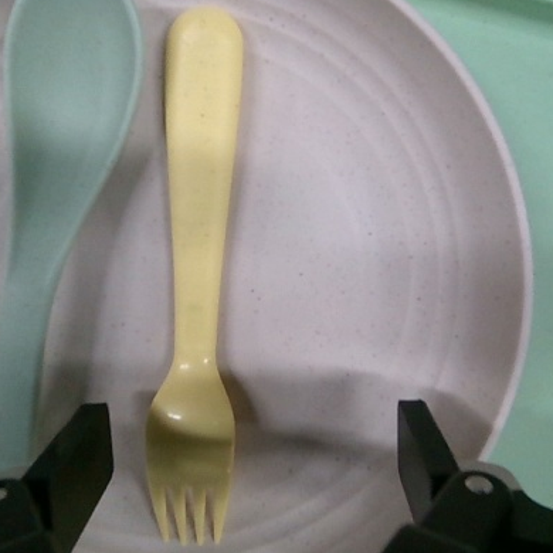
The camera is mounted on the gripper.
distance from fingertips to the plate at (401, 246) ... 6.8 centimetres
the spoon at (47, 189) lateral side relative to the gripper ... left
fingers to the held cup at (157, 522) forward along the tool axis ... not found
